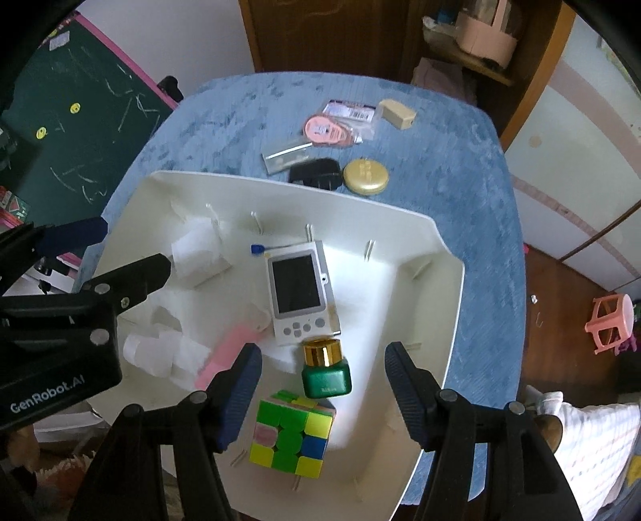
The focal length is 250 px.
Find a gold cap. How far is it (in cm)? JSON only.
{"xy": [321, 351], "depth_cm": 18.5}
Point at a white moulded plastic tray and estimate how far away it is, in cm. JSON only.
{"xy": [401, 293], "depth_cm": 23.4}
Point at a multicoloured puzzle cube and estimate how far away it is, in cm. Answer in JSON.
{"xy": [292, 429], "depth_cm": 15.2}
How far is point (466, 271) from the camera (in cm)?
23.9
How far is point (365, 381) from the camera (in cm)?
21.2
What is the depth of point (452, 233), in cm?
25.3
